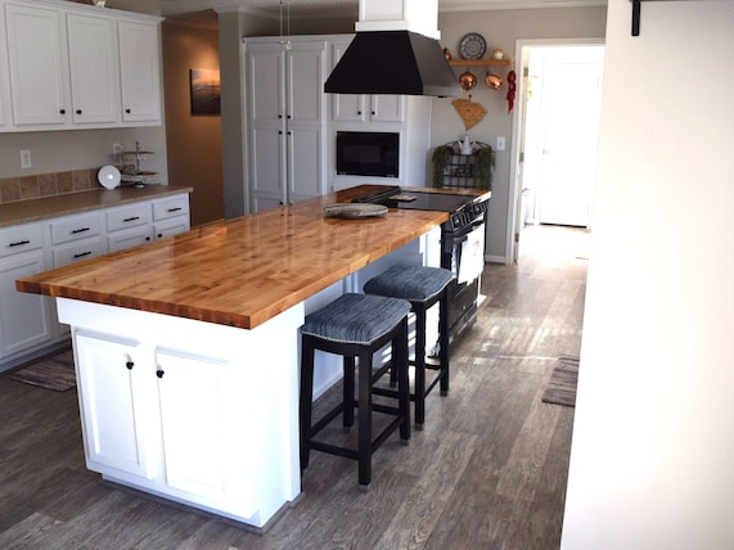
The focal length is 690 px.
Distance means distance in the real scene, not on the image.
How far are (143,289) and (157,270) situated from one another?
27 centimetres

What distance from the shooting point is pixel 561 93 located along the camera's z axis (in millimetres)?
8640

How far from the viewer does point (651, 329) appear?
182cm

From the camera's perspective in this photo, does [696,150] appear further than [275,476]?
No

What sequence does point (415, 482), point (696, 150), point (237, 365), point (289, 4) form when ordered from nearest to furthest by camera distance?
point (696, 150), point (237, 365), point (415, 482), point (289, 4)

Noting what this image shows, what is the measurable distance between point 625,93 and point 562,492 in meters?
1.77

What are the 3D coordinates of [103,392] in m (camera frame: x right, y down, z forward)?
(-1.04, 0.46, 2.70)

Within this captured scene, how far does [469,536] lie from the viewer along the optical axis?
8.43 ft

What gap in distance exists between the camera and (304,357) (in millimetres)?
2862

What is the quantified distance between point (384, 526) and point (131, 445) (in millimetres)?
1037

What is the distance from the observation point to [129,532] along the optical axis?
8.41ft

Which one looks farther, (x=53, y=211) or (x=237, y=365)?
(x=53, y=211)

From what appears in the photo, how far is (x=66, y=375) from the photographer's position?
3.97 m

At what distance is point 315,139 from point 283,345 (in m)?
4.37

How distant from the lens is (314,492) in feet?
9.34

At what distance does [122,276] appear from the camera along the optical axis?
2602mm

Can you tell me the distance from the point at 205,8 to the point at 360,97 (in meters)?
1.82

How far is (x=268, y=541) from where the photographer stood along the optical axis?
253cm

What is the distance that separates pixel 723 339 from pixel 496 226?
199 inches

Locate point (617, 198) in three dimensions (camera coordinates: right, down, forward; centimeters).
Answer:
(64, -19, 177)

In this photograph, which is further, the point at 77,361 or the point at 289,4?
the point at 289,4

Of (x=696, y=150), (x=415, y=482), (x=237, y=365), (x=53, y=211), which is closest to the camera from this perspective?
(x=696, y=150)

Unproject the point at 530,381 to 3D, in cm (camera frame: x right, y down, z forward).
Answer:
(94, 61, 403)
